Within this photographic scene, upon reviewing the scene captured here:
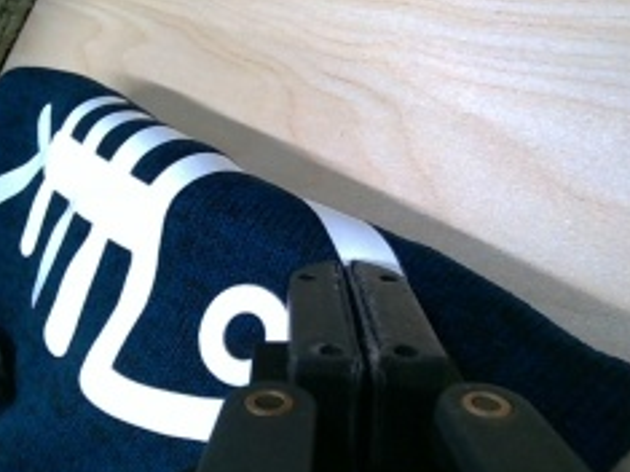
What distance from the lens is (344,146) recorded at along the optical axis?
0.497 feet

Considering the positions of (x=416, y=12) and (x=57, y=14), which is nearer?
(x=416, y=12)

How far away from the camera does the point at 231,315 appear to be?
11.8 cm

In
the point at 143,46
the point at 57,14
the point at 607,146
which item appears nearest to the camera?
the point at 607,146

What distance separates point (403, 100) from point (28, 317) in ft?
0.41

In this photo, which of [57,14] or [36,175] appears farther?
[57,14]

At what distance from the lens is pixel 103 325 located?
0.15 m

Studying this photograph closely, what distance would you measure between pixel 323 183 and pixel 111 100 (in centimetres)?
7.5

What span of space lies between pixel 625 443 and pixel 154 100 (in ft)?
0.59

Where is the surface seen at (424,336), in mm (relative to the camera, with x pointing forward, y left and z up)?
(78, -15, -14)

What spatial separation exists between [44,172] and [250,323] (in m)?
0.10

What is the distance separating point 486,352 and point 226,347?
0.05m

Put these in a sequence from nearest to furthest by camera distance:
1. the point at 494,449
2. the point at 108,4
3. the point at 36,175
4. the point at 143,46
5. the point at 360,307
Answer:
1. the point at 494,449
2. the point at 360,307
3. the point at 36,175
4. the point at 143,46
5. the point at 108,4

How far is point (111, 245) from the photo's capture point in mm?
153

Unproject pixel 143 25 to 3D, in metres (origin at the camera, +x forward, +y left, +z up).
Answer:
(0.232, 0.068, 0.083)

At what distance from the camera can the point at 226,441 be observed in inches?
2.34

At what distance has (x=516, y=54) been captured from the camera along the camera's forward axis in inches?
5.16

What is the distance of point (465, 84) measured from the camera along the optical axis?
136 millimetres

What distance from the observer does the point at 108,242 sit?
0.15 meters

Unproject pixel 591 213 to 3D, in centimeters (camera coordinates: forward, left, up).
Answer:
(11.1, -5.1, 0.4)

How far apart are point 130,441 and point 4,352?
0.07 m

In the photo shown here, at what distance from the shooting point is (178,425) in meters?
0.12

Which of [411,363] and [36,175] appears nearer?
[411,363]
